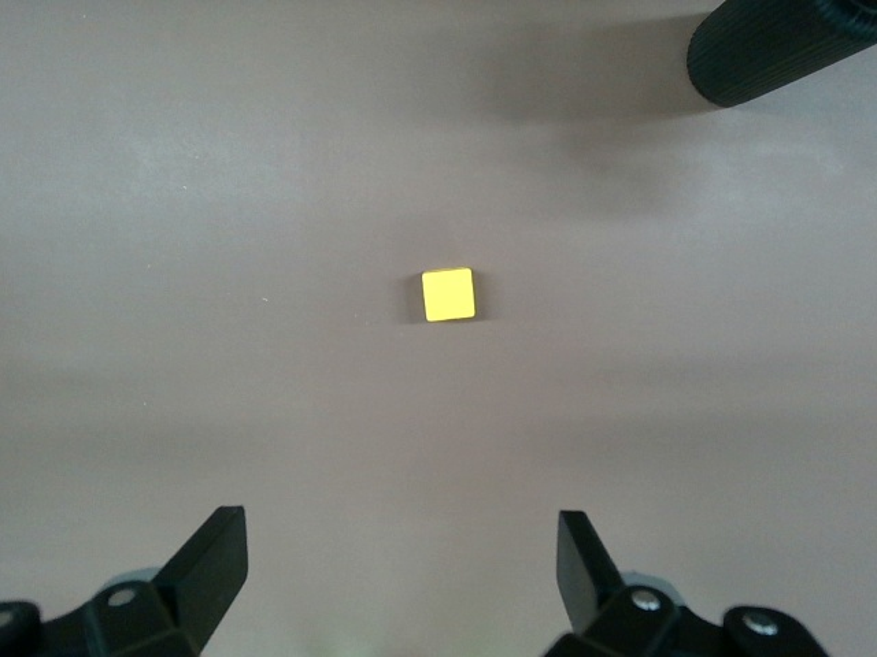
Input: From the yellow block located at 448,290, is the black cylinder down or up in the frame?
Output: up
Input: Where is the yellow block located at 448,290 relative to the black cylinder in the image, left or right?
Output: left
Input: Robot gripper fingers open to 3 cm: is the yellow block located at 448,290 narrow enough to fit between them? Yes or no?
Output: no
